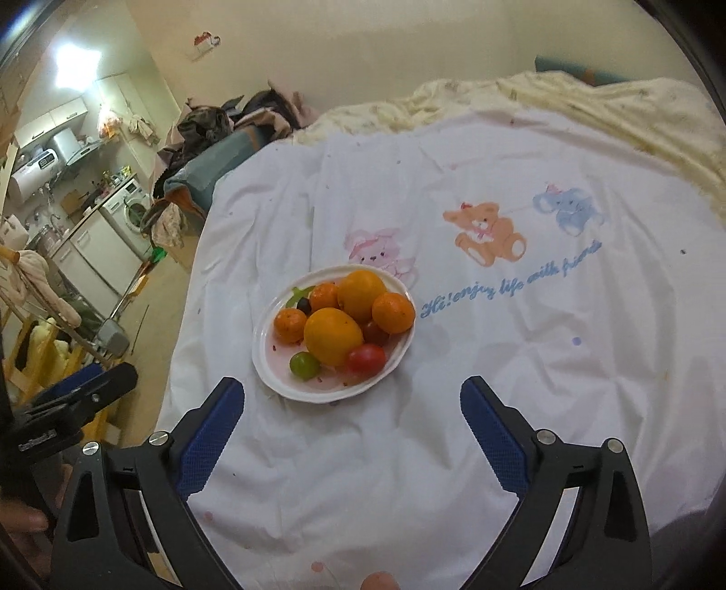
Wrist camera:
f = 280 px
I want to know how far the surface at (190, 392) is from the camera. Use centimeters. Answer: 30.6 centimeters
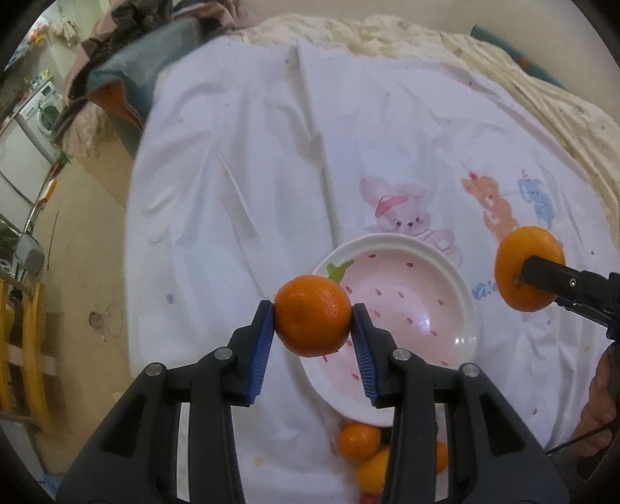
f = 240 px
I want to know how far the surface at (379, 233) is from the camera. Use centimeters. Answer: 27.5 centimeters
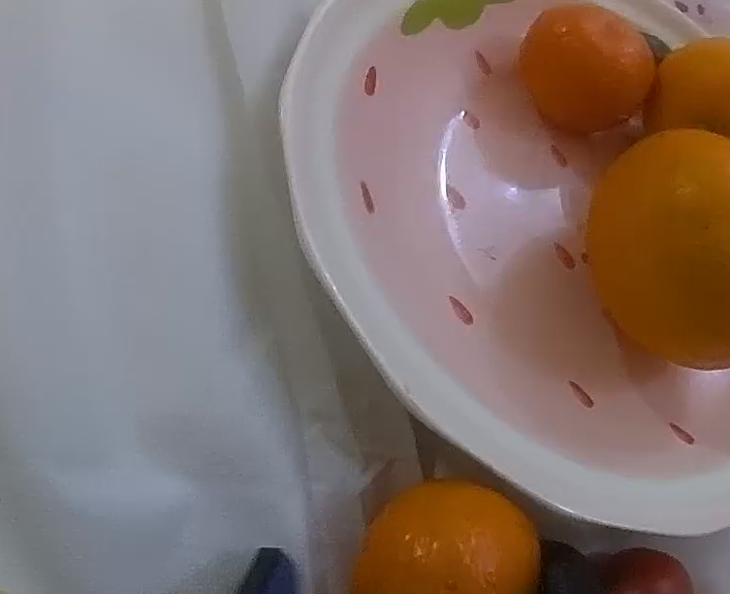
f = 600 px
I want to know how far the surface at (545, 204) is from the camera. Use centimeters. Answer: 17.4 centimeters
